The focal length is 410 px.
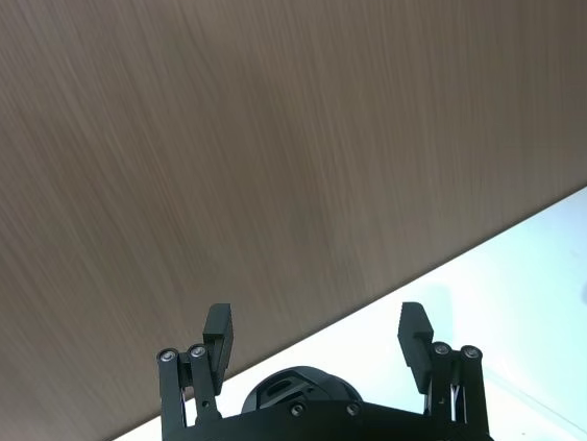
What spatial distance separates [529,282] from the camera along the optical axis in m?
0.469

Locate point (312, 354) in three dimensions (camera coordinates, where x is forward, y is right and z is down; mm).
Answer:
(462, 21, 153)

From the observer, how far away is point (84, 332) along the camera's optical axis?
0.386 metres

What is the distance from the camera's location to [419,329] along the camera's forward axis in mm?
160

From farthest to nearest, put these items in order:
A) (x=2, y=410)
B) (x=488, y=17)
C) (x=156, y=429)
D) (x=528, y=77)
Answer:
(x=528, y=77) > (x=488, y=17) > (x=156, y=429) > (x=2, y=410)

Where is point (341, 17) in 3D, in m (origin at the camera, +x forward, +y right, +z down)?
(0.401, 0.047, -0.198)

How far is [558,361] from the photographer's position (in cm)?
36.6

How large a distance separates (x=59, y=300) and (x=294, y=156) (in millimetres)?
258

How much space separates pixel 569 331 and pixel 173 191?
407 millimetres

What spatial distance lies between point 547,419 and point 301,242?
274 mm

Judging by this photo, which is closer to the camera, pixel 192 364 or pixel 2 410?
pixel 192 364

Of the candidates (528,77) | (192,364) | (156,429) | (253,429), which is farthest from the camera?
(528,77)

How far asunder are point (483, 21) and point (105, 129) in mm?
424

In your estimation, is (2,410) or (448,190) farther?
(448,190)

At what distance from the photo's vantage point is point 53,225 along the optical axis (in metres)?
0.350

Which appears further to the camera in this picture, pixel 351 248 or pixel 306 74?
pixel 351 248

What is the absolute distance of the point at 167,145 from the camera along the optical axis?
36.9 centimetres

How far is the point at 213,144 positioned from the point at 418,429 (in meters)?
0.320

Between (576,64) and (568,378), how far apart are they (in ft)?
1.411

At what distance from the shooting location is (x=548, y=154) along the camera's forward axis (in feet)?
1.912

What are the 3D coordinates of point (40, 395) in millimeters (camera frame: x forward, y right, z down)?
(386, -240, 166)

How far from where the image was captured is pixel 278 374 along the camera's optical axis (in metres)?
0.282

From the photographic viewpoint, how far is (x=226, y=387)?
45.3 centimetres
